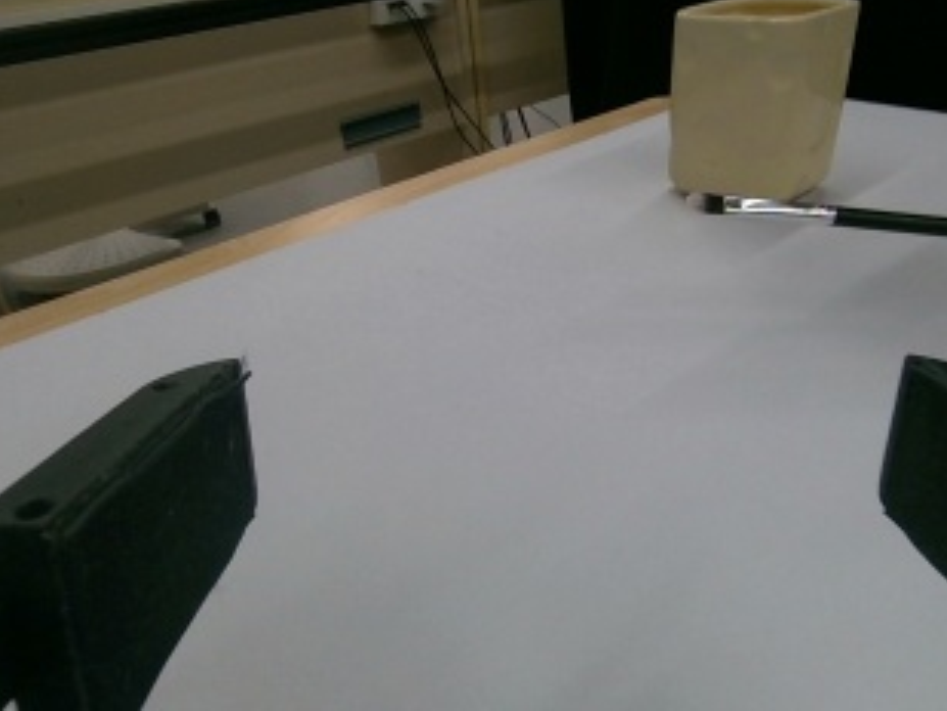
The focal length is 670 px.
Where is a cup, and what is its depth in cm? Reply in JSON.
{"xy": [764, 90], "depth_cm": 35.6}
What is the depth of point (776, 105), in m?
0.36
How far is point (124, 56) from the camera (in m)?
1.19
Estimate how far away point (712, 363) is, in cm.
28.2
